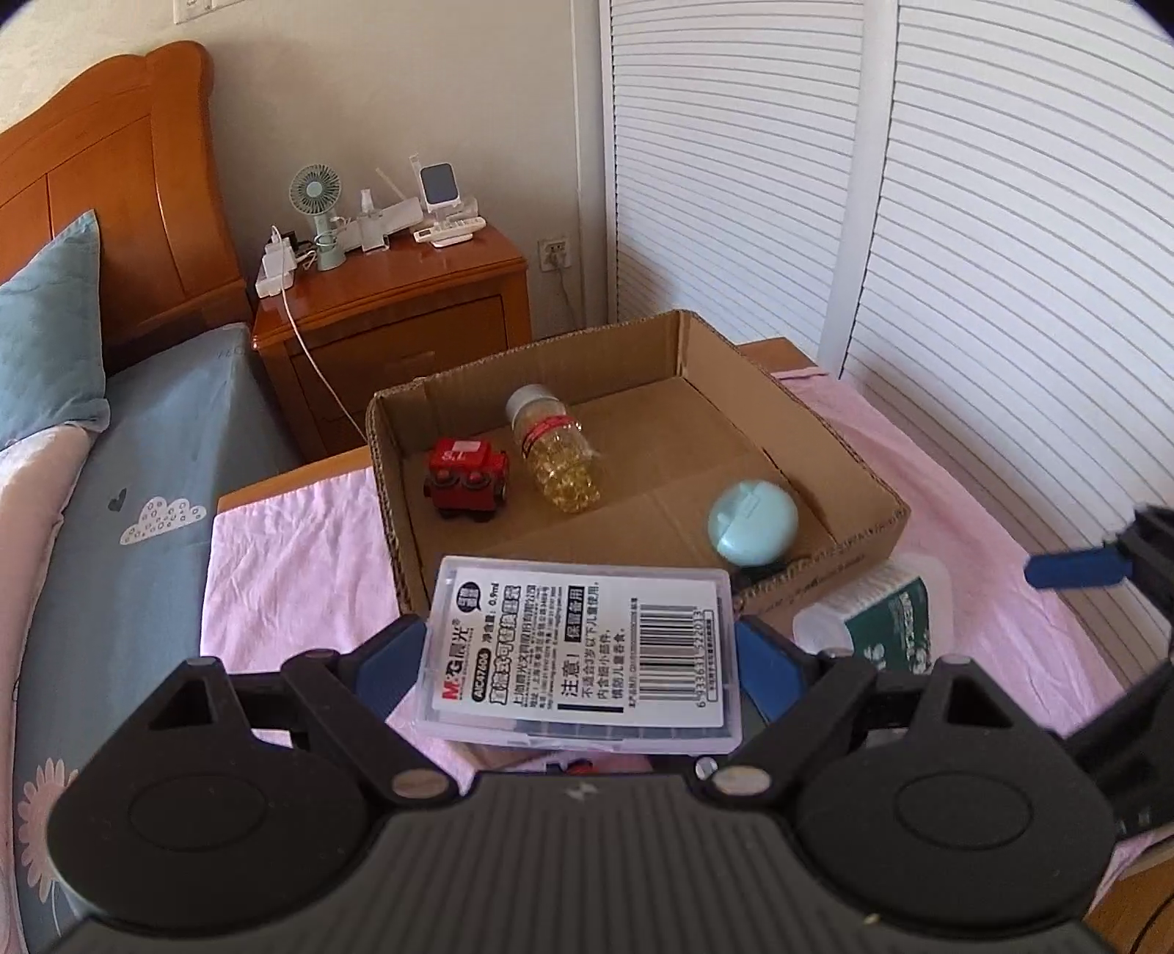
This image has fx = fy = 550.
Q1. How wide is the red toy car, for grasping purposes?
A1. 5.1 centimeters

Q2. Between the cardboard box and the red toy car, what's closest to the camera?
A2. the cardboard box

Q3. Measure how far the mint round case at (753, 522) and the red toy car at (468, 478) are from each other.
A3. 17.2 centimeters

